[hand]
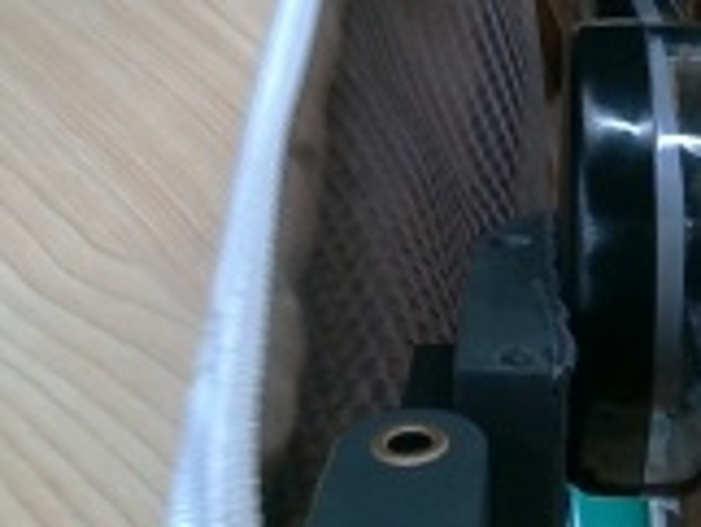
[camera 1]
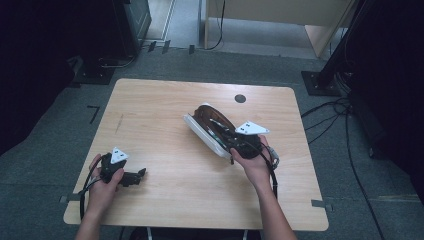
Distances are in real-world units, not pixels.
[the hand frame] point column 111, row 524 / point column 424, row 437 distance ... 6.5in
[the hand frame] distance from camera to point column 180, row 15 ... 13.7in
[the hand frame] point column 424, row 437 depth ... 2.9in
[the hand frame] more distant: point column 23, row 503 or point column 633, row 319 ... Point column 23, row 503
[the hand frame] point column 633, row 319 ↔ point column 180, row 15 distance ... 11.6in
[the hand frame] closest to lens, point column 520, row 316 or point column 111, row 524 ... Point column 520, row 316
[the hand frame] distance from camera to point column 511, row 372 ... 2.9in
